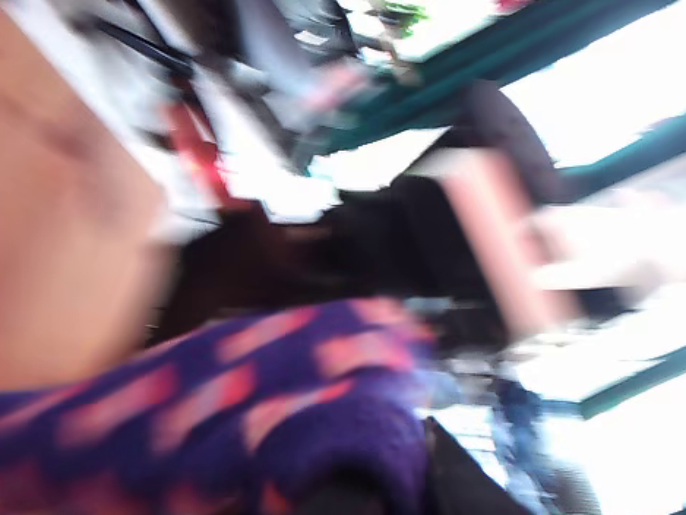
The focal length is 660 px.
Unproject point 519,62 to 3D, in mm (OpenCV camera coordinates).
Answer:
(862, -948, 3233)

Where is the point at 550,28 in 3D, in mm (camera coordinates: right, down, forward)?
(987, -1085, 3159)

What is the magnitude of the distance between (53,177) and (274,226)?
1.376ft

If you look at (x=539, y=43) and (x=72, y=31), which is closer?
(x=72, y=31)

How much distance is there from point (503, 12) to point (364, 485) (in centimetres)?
340.2

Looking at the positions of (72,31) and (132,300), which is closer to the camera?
(132,300)

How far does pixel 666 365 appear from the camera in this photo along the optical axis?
3272 mm

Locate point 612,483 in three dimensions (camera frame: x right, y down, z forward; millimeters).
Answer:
(1415, 1188, 3348)

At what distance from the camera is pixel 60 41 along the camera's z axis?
6.770 feet

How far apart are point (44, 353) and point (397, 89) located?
9.993ft

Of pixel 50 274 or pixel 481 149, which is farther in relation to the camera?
pixel 50 274

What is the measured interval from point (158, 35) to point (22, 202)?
209.3 cm

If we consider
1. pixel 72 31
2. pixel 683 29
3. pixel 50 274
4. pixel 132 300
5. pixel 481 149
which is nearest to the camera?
pixel 481 149

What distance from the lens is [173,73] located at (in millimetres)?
2399

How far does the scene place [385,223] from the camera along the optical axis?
0.28 metres

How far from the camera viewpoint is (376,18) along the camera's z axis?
3.13 metres

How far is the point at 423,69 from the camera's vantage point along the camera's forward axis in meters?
3.31

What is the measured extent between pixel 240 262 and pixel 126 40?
2.27 metres

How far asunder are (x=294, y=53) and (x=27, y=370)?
7.049ft

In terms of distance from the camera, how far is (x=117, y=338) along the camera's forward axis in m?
0.56

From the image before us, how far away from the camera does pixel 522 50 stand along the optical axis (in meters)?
3.21

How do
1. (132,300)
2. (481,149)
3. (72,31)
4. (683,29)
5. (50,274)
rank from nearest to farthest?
1. (481,149)
2. (50,274)
3. (132,300)
4. (72,31)
5. (683,29)

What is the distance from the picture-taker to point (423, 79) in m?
3.32
